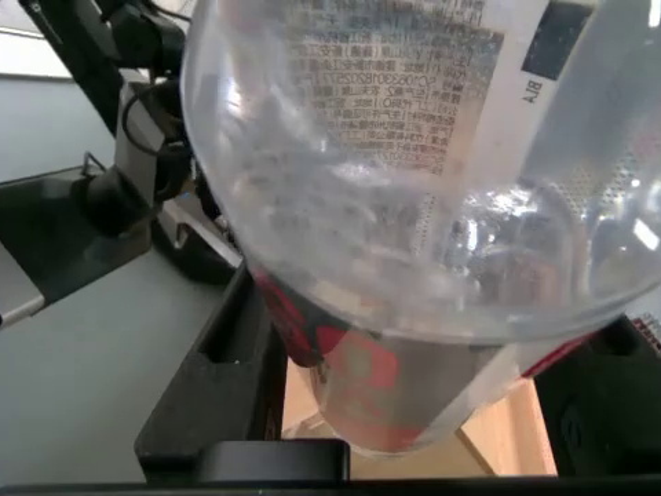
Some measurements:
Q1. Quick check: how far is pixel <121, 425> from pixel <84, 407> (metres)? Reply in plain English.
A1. Pixel <121, 425> and pixel <84, 407> sit about 0.114 metres from each other.

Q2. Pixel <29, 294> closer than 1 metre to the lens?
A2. Yes.

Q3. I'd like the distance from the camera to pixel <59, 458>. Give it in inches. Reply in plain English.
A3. The estimated depth of pixel <59, 458> from the camera is 45.3 inches.

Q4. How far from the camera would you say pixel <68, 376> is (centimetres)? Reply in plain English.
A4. Pixel <68, 376> appears at a camera distance of 128.9 centimetres.

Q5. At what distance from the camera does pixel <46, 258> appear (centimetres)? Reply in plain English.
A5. Pixel <46, 258> appears at a camera distance of 54.1 centimetres.

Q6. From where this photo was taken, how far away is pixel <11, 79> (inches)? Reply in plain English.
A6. The z-distance from the camera to pixel <11, 79> is 64.9 inches.

